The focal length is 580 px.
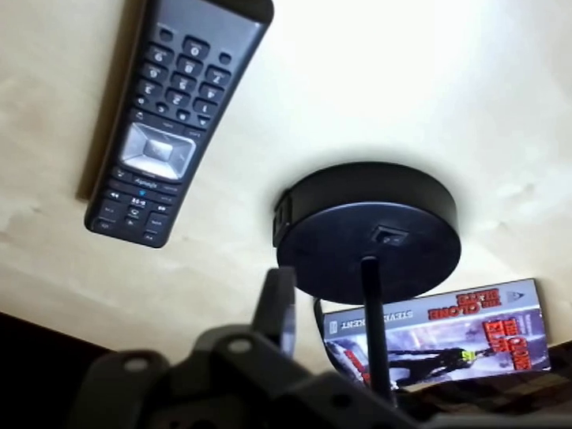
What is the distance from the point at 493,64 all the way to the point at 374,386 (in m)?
0.191

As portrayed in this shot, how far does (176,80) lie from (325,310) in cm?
25.9

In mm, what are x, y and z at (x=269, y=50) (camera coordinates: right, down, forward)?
(-8, -79, 284)

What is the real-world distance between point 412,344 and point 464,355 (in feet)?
0.173

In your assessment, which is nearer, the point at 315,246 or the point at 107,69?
the point at 107,69

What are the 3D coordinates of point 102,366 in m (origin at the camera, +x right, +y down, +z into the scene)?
(-0.034, 0.028, 0.110)

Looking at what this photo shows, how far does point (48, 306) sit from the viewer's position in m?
0.499

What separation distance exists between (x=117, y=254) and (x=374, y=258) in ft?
0.627

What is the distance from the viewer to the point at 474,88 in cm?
29.4

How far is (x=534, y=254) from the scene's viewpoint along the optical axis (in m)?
0.408

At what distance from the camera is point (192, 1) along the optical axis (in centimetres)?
24.4

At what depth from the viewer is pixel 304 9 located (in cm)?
26.6

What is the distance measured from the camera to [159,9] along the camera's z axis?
0.813 ft

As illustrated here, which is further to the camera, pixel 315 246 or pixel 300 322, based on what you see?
pixel 300 322

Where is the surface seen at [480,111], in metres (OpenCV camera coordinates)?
(0.105, -0.056, 0.305)

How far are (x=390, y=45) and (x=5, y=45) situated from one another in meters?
0.184

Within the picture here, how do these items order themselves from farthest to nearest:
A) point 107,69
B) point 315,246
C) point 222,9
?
point 315,246 > point 107,69 > point 222,9

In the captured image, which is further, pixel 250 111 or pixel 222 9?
pixel 250 111

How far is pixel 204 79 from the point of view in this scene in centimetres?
27.4

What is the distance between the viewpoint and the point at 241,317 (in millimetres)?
502

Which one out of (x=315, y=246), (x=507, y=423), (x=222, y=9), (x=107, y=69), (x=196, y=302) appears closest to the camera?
(x=507, y=423)

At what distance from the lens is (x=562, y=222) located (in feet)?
1.236

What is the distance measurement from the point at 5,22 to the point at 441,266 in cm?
27.5
